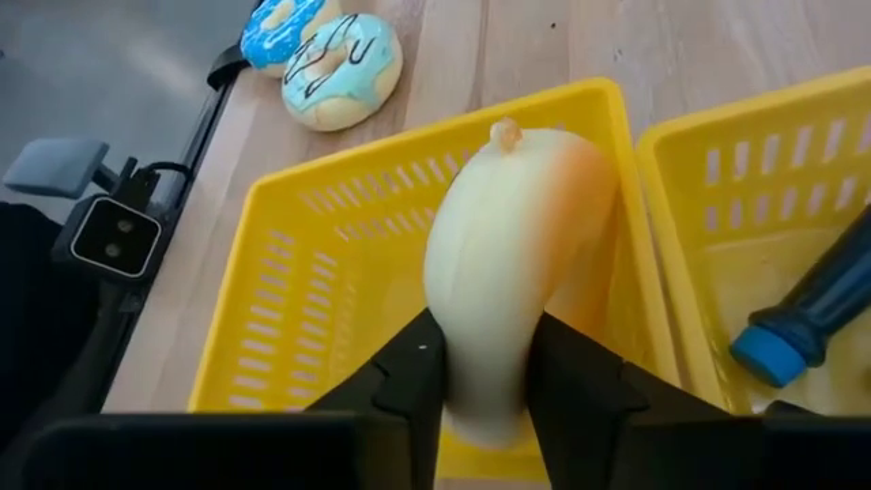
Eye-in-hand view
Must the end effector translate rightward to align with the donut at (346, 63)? No
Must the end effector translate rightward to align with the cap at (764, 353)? Yes
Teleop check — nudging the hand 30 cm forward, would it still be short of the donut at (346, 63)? No
